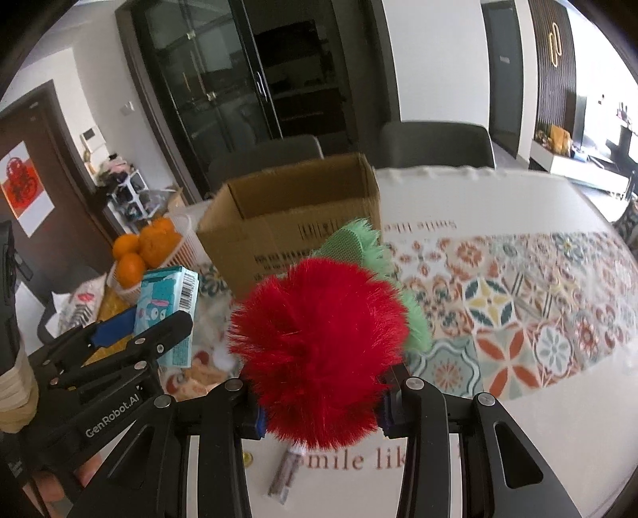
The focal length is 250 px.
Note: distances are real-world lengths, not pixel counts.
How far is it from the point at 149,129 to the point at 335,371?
1.92m

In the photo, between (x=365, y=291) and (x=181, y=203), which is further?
(x=181, y=203)

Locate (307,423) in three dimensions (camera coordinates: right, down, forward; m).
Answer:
(-0.005, 0.051, 0.072)

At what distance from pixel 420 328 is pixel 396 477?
200mm

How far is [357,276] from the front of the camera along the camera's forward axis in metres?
0.09

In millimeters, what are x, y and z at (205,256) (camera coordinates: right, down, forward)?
(-260, -39, 502)

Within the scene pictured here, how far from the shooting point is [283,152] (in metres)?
0.62

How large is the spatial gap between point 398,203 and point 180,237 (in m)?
0.50

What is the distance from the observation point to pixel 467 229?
1.321 ft

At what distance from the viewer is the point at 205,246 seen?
29.1 cm

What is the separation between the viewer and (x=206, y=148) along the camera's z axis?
4.678 feet

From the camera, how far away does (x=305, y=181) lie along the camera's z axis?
1.229 feet

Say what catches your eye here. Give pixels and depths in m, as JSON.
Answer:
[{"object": "red fluffy plush", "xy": [319, 347], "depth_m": 0.075}, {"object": "patterned runner", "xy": [518, 311], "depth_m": 0.275}]

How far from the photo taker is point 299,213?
0.843ft

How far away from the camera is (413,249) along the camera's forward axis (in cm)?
39.6

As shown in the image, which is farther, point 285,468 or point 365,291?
point 285,468

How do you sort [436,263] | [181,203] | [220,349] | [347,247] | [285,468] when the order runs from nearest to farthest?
1. [347,247]
2. [285,468]
3. [220,349]
4. [436,263]
5. [181,203]

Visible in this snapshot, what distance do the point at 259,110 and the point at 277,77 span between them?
2104 millimetres
